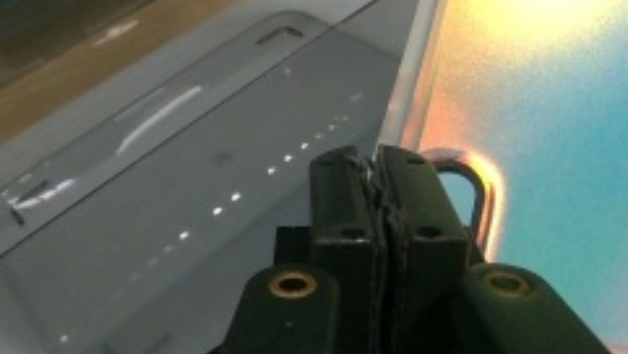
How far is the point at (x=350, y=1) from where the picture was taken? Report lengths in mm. 328
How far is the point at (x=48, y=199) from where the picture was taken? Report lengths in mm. 289
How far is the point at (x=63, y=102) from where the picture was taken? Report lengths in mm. 323
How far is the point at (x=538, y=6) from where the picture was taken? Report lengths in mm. 116
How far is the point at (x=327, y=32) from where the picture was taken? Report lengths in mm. 170
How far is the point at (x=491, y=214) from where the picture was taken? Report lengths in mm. 104
